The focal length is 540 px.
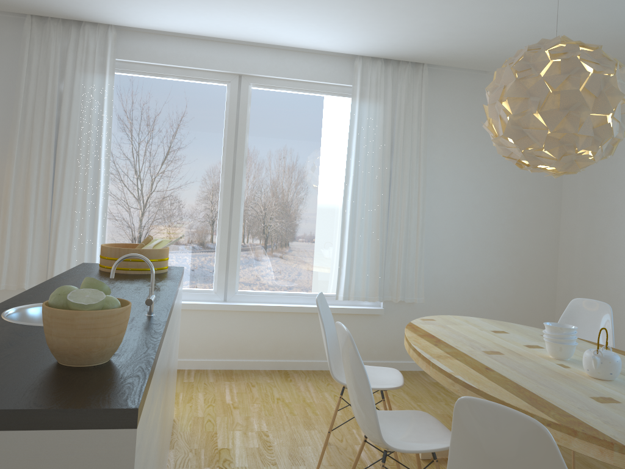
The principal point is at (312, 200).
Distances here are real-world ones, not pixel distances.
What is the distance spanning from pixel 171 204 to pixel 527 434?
11.9 feet

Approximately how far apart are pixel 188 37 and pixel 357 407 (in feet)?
11.0

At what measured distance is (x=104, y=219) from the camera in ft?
14.0

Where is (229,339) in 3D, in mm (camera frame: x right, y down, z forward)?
(-690, 1150, 4475)

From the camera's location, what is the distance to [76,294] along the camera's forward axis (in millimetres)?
1285

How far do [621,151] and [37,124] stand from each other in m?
4.63

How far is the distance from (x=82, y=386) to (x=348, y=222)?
3545 mm

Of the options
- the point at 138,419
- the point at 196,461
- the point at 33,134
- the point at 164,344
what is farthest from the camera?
the point at 33,134

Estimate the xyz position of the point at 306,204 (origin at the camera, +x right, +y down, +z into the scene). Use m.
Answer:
(-0.05, 0.03, 4.70)

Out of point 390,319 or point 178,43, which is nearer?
point 178,43

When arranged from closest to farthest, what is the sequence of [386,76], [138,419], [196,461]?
[138,419] → [196,461] → [386,76]

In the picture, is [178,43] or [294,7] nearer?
[294,7]

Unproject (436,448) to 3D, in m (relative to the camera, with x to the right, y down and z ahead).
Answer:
(0.48, 0.95, 2.08)

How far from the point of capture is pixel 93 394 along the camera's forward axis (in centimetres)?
111

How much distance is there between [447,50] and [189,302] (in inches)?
114

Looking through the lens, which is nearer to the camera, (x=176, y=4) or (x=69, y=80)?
(x=176, y=4)

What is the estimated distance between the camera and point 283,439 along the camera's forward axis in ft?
10.4

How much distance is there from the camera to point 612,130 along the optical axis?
7.50 ft

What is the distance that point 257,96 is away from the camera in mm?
4625

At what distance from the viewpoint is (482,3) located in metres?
3.35

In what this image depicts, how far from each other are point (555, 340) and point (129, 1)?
3.34m

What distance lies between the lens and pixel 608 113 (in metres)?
2.20

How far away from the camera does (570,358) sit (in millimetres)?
2605
